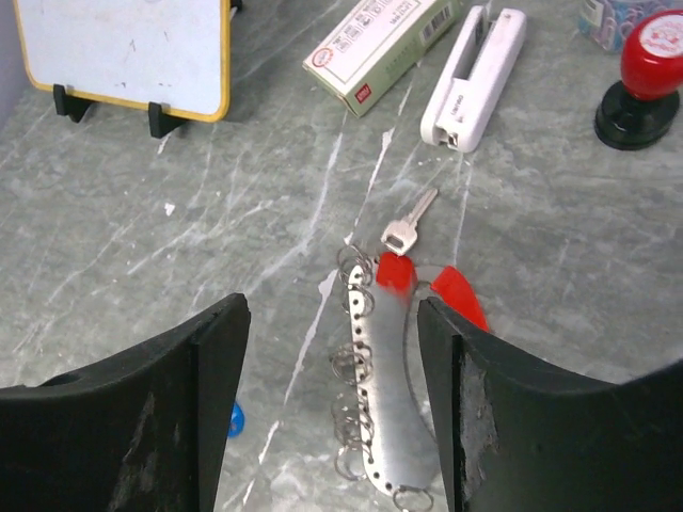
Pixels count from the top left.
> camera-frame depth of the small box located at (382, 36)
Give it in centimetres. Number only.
30.3
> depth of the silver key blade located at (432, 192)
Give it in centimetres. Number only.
29.0
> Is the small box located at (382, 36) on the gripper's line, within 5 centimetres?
Yes.
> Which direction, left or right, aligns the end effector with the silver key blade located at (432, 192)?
right
